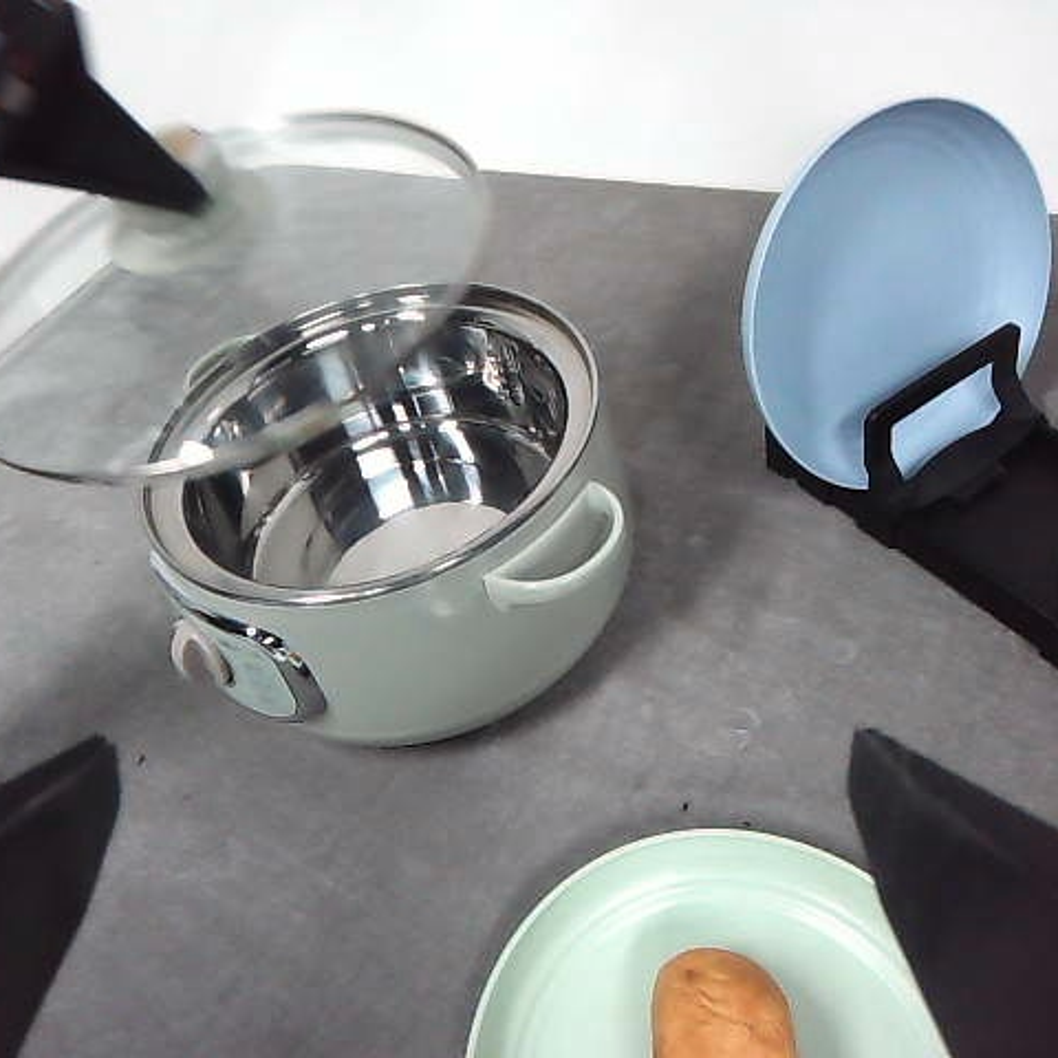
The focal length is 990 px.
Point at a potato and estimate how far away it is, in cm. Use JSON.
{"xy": [717, 1003], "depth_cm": 35.8}
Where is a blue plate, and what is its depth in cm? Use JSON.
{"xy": [909, 243], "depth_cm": 53.7}
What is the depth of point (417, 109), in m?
0.96
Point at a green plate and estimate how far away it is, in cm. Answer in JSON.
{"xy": [770, 898], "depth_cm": 42.3}
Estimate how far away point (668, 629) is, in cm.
54.0
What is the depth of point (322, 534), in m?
0.60
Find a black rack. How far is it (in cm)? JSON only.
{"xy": [1034, 523], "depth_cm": 52.6}
